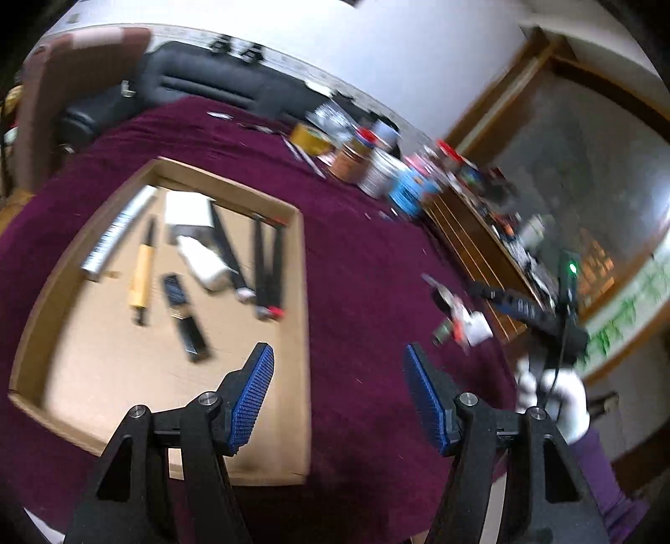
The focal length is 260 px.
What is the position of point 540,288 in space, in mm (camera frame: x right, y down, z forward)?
(879, 25, 853)

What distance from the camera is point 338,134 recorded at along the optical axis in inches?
48.77

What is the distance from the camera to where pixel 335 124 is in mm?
1234

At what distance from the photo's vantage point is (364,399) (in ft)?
0.76

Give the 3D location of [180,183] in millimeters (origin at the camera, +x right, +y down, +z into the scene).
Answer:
(-188, -120, 251)

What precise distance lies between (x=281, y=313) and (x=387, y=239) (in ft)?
1.05

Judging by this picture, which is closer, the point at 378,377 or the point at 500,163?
the point at 378,377

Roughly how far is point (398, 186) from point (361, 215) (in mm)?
177

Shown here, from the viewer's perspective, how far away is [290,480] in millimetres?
119

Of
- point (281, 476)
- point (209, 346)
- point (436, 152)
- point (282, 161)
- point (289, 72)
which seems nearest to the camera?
point (281, 476)

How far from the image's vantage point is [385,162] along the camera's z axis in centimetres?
54.7

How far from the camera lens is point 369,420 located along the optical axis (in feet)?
0.71

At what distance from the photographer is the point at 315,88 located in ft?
3.94

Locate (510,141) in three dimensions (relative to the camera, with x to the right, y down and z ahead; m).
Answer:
(1.172, -0.950, 1.239)

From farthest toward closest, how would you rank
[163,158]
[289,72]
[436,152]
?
[289,72] → [436,152] → [163,158]

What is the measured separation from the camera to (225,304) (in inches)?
8.30

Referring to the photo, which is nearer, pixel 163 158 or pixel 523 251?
pixel 163 158

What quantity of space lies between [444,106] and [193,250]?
2.05 meters

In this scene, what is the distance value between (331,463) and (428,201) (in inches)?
22.99

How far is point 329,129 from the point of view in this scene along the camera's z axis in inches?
49.12

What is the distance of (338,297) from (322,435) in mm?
162

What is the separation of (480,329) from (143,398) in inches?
19.16

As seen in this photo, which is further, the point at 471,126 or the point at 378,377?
the point at 471,126
